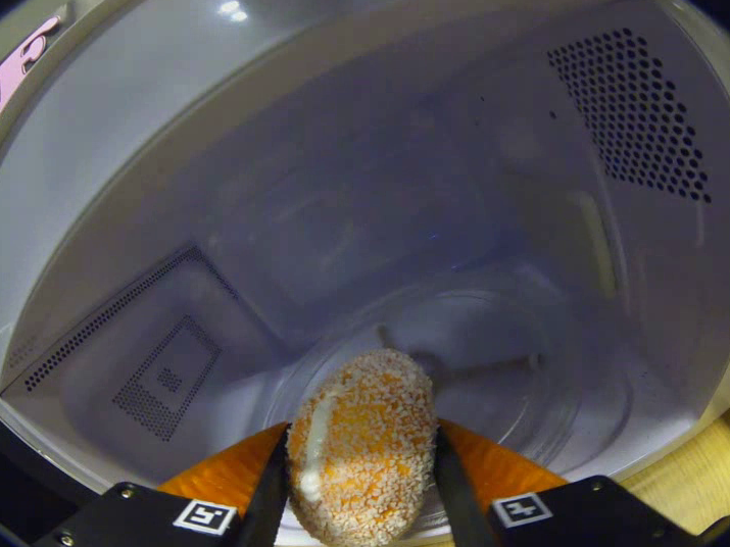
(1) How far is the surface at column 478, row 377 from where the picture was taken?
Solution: roughly 18.7 centimeters
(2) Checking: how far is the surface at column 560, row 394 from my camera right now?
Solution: roughly 14.0 centimeters
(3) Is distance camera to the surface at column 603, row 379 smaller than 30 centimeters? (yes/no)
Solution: yes
